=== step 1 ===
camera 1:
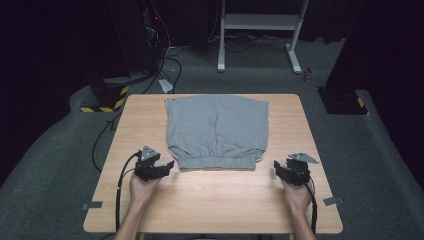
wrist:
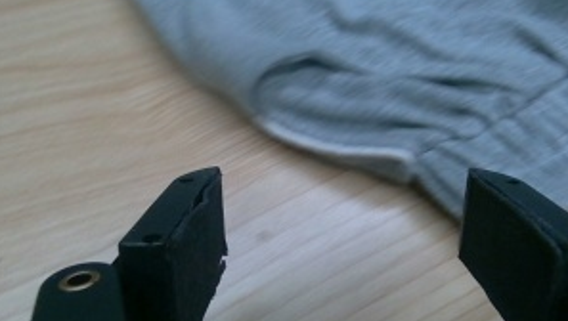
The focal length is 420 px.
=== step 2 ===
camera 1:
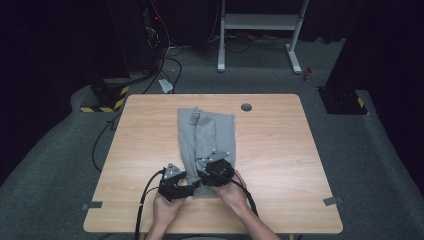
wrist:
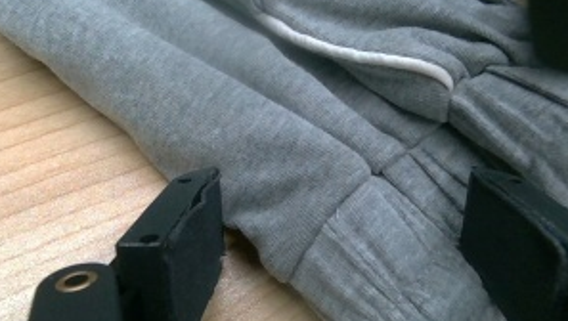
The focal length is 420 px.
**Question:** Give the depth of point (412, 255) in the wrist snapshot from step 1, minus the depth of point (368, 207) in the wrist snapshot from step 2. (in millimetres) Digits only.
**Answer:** 44

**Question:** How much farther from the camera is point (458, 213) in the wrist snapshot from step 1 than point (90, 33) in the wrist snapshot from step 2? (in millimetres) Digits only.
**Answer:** 32

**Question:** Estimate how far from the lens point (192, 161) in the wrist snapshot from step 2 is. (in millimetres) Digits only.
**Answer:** 96

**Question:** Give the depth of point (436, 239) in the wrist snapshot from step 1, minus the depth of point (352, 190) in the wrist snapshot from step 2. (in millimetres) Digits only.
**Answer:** 47

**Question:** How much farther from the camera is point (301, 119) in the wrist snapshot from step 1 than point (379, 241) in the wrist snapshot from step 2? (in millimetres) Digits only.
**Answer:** 69

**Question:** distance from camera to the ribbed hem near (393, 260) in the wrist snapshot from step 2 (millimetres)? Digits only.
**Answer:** 85

